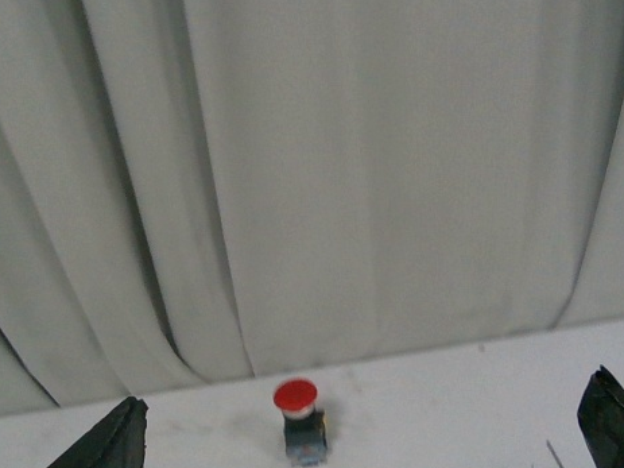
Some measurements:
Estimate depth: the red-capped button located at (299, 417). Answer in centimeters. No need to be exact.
46 cm

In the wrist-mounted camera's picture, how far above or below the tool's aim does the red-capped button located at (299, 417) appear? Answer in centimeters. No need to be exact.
26 cm down

